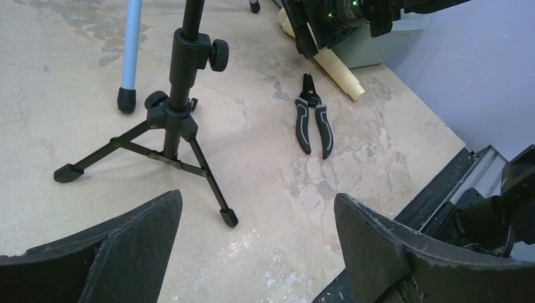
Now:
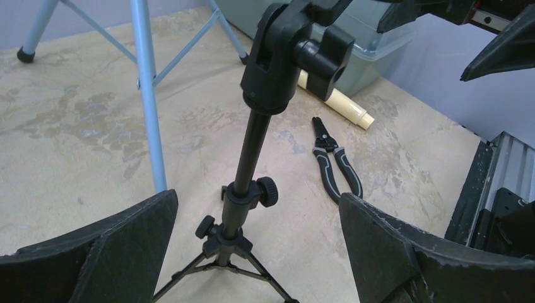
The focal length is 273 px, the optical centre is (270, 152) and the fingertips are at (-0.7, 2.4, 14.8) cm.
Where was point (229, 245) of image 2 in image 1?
[174, 116]
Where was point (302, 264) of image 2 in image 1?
[250, 189]
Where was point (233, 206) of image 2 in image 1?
[180, 50]
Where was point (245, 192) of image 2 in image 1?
[193, 35]
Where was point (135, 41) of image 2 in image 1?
out of view
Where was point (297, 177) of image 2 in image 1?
[272, 117]
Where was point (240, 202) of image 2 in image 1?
[188, 43]
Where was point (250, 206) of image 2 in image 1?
[199, 62]
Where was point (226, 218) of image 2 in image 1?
[173, 77]
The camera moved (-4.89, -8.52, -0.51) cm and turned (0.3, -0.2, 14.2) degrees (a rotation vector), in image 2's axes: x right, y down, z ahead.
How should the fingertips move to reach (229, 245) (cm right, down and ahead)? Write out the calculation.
Same point in image 1: (174, 116)
Lens distortion: small
Corrected for the turn = (174, 116) rotated by (-0.3, 0.2, -14.2) degrees = (169, 142)
Parallax in y = 142 - 245 = -103 px
Pixels from centre = 142 - 152 = -10 px
Depth = (focal length × move down - pixels from centre × move ahead) / parallax = (273 × (-8.52) - (-10) × (-0.51)) / (-103) = (-2325.96 - 5.1) / (-103) = -2331.06 / (-103) = 22.6 cm
Right of the camera = (x - centre x) × depth / focal length = (229 - 270) × 22.6 / 273 = -3.4 cm
Down from the camera = (y - centre y) × depth / focal length = (245 - 152) × 22.6 / 273 = 7.7 cm
From the fingertips = (right, down, depth) - fingertips = (-3.4, 7.7, 22.6) - (-0.7, 2.4, 14.8) = (-2.7, 5.3, 7.8) cm
Between the fingers? no
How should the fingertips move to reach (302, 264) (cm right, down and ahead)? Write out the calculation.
Same point in image 1: (250, 189)
Lens distortion: small
Corrected for the turn = (250, 189) rotated by (-0.3, 0.2, -14.2) degrees = (261, 194)
Parallax in y = 194 - 264 = -70 px
Pixels from centre = 194 - 152 = 42 px
Depth = (focal length × move down - pixels from centre × move ahead) / parallax = (273 × (-8.52) - 42 × (-0.51)) / (-70) = (-2325.96 - (-21.42)) / (-70) = -2304.54 / (-70) = 32.9 cm
Right of the camera = (x - centre x) × depth / focal length = (302 - 270) × 32.9 / 273 = 3.9 cm
Down from the camera = (y - centre y) × depth / focal length = (264 - 152) × 32.9 / 273 = 13.5 cm
From the fingertips = (right, down, depth) - fingertips = (3.9, 13.5, 32.9) - (-0.7, 2.4, 14.8) = (4.6, 11.1, 18.1) cm
Between the fingers? no
